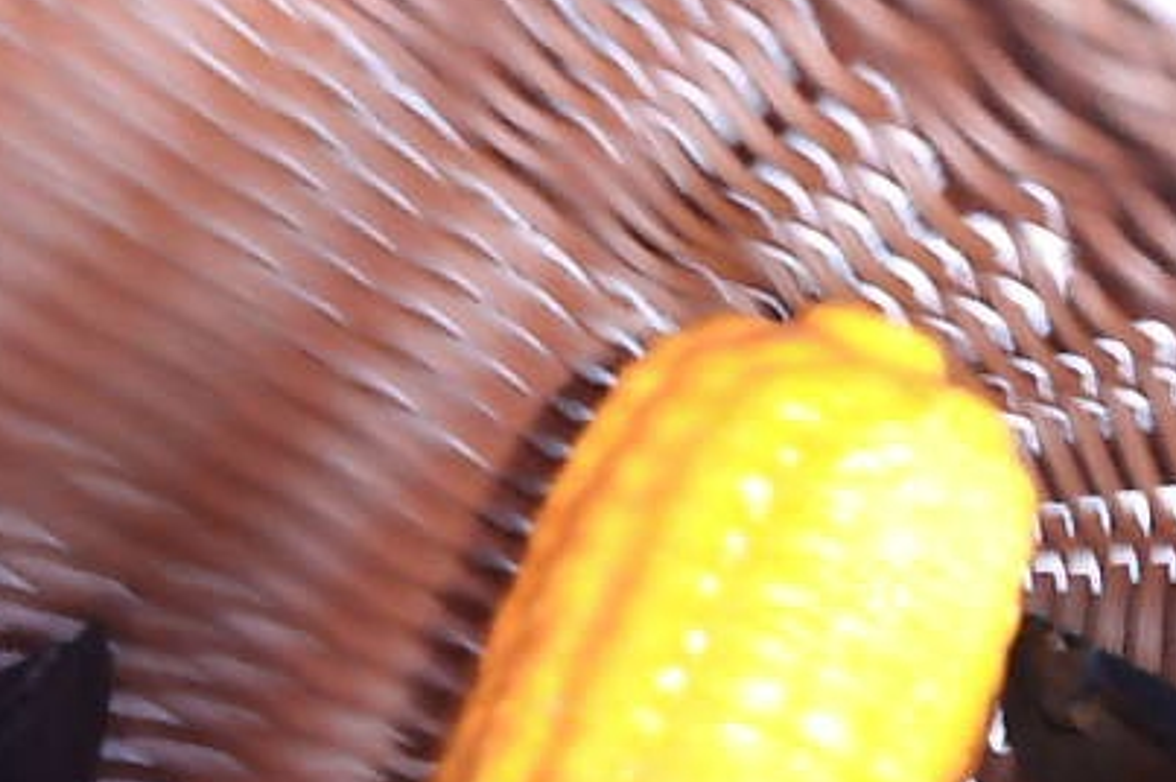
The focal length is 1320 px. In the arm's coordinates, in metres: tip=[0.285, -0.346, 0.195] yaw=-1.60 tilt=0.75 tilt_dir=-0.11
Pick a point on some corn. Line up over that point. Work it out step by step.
Corn: at (730, 704)
Spot straight below the gripper: (561, 666)
Offset right in the image ~ 0.007 m
Offset up in the image ~ -0.011 m
Image right, in the arm's axes = (cos(yaw), sin(yaw)) = (cos(-1.60), sin(-1.60)) = (-0.029, -1.000)
Image up, in the arm's axes = (-sin(yaw), cos(yaw)) = (1.000, -0.029)
Move = offset right * image right + offset up * image up = 0.007 * (-0.029, -1.000) + (-0.011) * (1.000, -0.029) = (-0.011, -0.007) m
Goal = tip + move = (0.285, -0.346) + (-0.011, -0.007) = (0.274, -0.353) m
Distance to move = sqrt((-0.011)**2 + (-0.007)**2) = 0.013 m
Lined up to begin with (within 0.02 m)? 0.013 < 0.02, so yes
